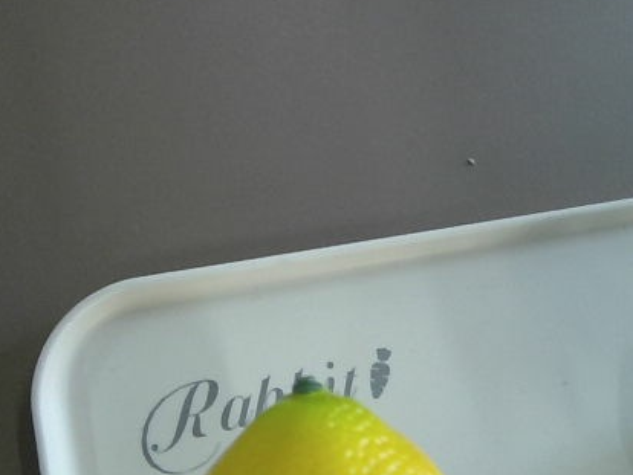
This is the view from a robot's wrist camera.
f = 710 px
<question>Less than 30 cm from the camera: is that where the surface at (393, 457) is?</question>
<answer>Yes.</answer>
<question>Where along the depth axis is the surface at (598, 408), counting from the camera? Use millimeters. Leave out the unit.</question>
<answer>273</answer>
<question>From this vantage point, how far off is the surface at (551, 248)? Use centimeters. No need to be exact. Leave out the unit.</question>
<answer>28</answer>
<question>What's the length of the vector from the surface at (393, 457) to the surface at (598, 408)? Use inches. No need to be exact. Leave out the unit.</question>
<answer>5</answer>
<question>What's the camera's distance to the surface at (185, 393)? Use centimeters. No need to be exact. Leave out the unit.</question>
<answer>23</answer>
